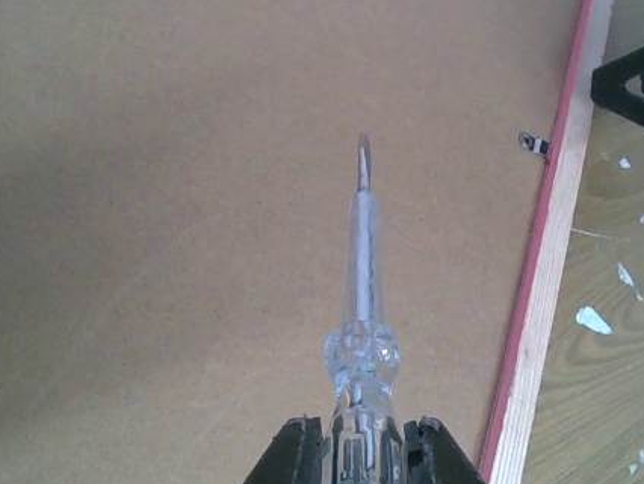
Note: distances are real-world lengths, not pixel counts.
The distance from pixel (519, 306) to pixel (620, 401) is 2.8 inches.
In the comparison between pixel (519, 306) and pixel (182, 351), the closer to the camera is pixel (182, 351).
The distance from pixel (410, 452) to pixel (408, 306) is 6.3 inches.
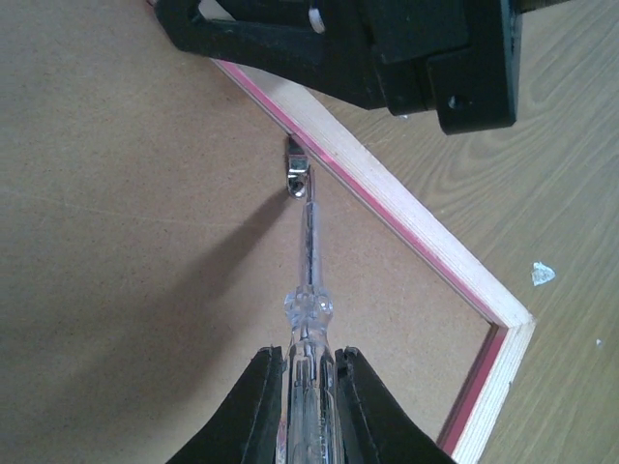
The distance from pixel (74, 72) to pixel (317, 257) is 4.2 inches.
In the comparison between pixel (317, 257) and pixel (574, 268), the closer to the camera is pixel (317, 257).
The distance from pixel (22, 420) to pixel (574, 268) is 10.5 inches.
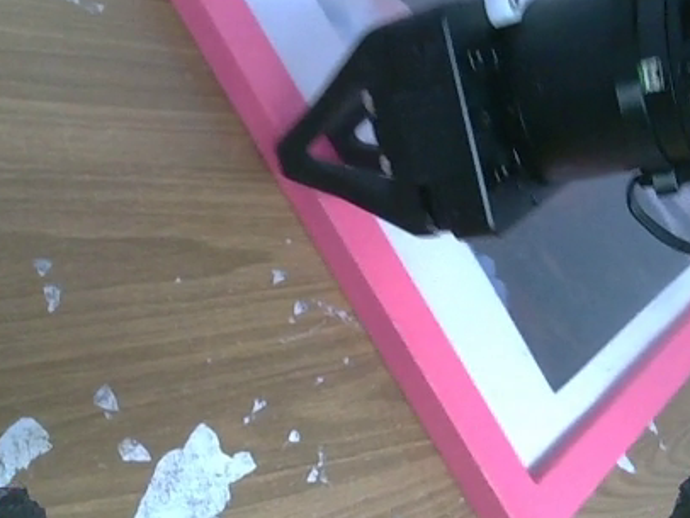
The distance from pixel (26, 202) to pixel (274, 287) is 3.7 inches.
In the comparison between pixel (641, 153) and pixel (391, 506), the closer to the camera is pixel (641, 153).
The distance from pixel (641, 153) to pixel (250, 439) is 6.2 inches.
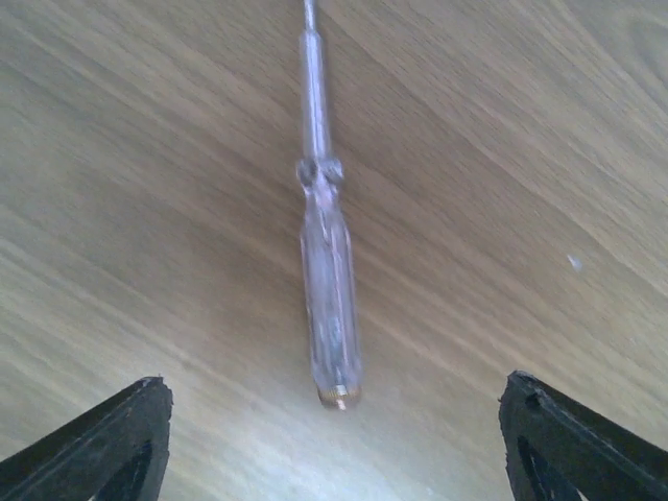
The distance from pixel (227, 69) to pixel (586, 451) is 5.1 inches.
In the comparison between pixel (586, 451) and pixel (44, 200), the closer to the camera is pixel (586, 451).
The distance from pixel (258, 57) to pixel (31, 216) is 3.3 inches.
